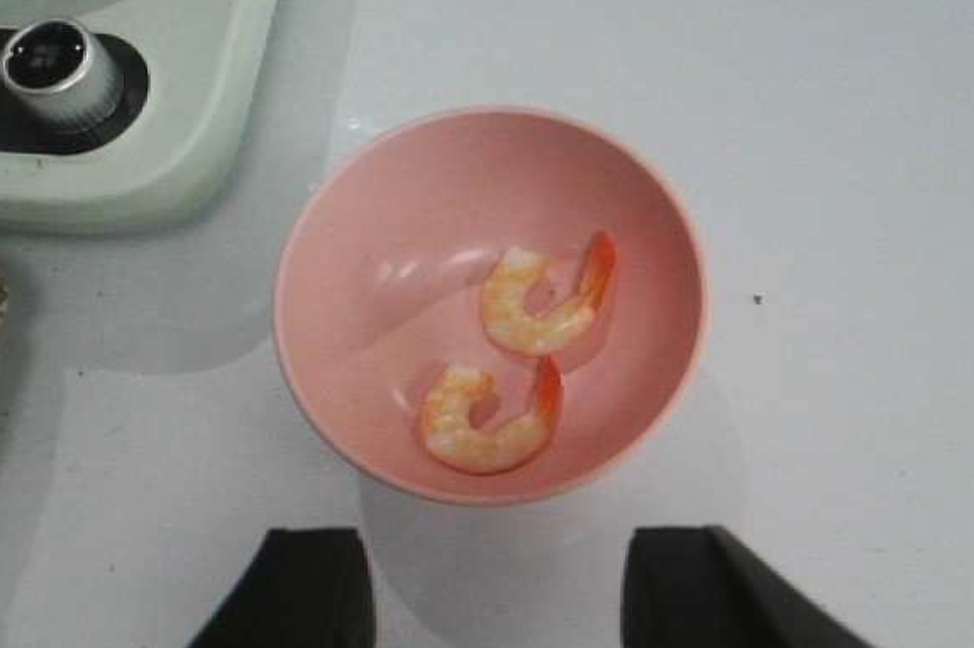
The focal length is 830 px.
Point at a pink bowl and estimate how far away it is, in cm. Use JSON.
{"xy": [390, 251], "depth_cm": 30.0}
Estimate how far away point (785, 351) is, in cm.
30.8
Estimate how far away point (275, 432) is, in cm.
31.1
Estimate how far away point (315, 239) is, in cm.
27.4
